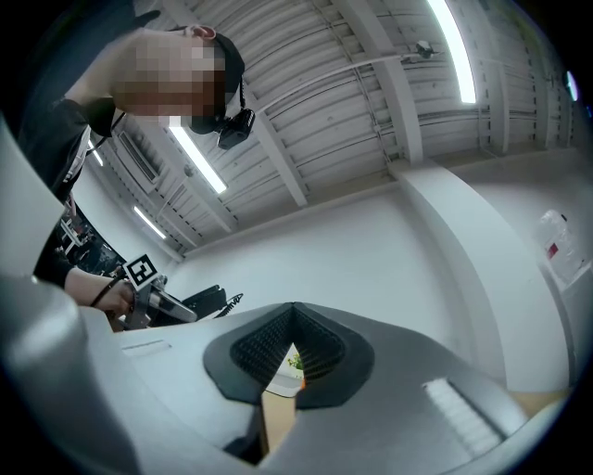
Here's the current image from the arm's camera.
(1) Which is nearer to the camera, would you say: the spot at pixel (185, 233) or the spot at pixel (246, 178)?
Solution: The spot at pixel (246, 178) is nearer.
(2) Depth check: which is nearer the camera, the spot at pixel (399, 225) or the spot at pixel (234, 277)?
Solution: That's the spot at pixel (399, 225).
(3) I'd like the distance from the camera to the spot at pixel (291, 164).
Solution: Roughly 5.9 feet from the viewpoint.
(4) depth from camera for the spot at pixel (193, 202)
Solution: That's 8.7 feet.
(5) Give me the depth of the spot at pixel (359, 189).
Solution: About 5.6 feet from the camera.
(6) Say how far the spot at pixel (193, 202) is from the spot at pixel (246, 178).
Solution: Somewhere around 5.0 feet.
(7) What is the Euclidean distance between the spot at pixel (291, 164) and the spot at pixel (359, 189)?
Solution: They're about 3.2 feet apart.
